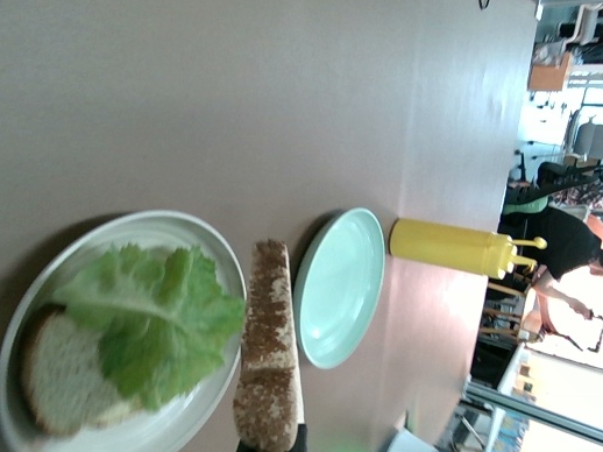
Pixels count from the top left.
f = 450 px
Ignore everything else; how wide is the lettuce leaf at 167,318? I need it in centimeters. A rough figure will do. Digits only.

10

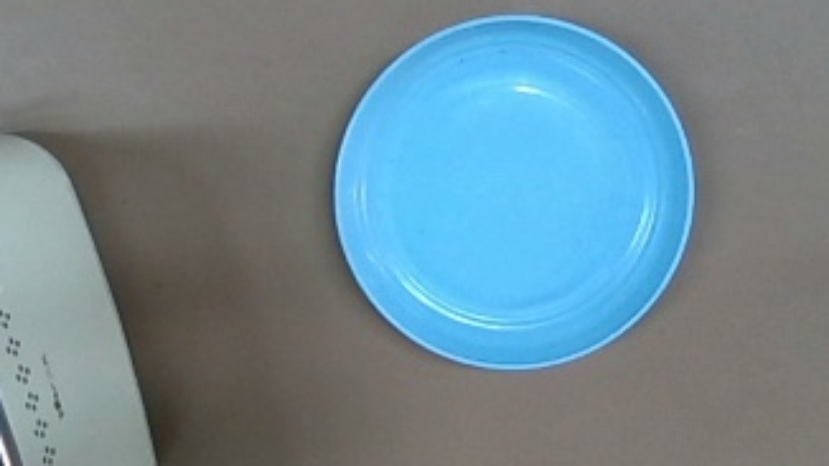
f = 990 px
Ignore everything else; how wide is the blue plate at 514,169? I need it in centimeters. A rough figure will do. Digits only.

20

